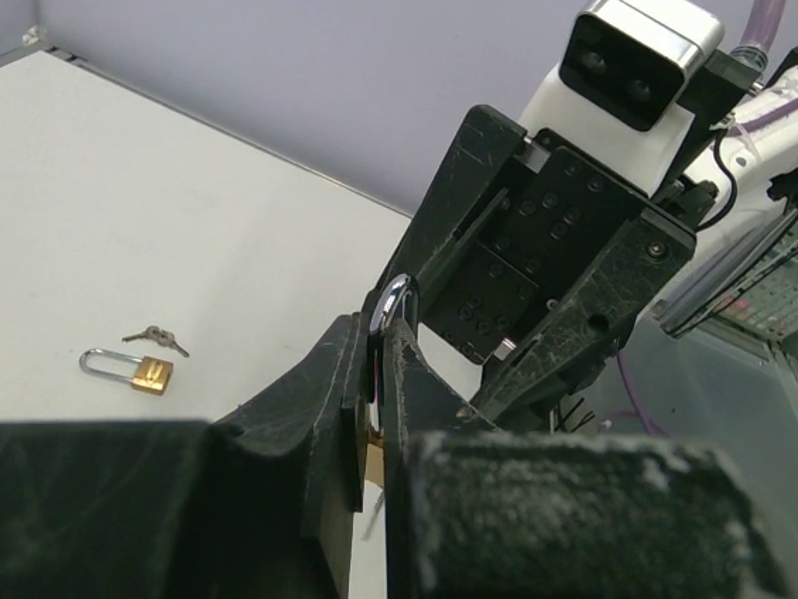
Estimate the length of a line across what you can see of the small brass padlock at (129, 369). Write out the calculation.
Physical size ≈ 7.7 cm
Edges: (81, 358), (169, 379)
Apparent size = √((169 − 81)² + (379 − 358)²) = 90 px
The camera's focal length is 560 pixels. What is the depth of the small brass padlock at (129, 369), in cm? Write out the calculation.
Distance = focal length × physical size / apparent size = 560 × 7.7 / 90 = 47.9 cm
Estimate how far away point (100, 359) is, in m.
0.475
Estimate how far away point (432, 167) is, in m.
0.806
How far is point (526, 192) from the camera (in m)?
0.214
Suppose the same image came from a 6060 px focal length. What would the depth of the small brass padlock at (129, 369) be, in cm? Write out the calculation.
Distance = focal length × physical size / apparent size = 6060 × 7.7 / 90 = 518.5 cm
